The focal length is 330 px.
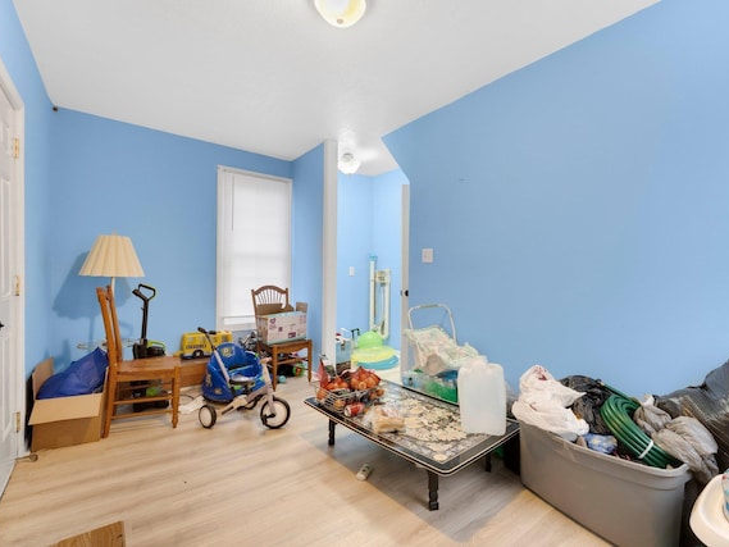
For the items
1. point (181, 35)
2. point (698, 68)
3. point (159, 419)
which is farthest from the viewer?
point (159, 419)

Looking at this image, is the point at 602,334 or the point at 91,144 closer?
the point at 602,334

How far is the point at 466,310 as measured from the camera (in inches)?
104

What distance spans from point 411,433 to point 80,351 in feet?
10.4

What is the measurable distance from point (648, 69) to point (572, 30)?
1.61 ft

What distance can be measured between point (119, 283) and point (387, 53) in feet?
10.5

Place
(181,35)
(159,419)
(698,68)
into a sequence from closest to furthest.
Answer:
1. (698,68)
2. (181,35)
3. (159,419)

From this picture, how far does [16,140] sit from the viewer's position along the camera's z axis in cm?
205

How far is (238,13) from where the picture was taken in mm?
1899

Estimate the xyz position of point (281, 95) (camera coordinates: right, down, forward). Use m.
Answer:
(-0.68, -1.47, 2.79)

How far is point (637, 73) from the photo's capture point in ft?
5.77

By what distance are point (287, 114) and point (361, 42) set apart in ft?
4.05

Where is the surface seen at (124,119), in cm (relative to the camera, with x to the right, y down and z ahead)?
(-230, -148, 331)

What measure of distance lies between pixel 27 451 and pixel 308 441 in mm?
1739

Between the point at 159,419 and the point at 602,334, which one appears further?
the point at 159,419

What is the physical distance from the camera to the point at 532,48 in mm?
2076

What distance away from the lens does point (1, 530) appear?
5.05 ft

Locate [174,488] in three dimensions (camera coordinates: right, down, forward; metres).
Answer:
(-1.01, 1.16, 1.84)

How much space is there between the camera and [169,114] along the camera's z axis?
316 centimetres

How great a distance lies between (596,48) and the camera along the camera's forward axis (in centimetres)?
191

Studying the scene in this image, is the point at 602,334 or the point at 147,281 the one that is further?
the point at 147,281

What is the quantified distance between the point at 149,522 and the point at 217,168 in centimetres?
334

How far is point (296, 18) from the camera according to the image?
6.29ft
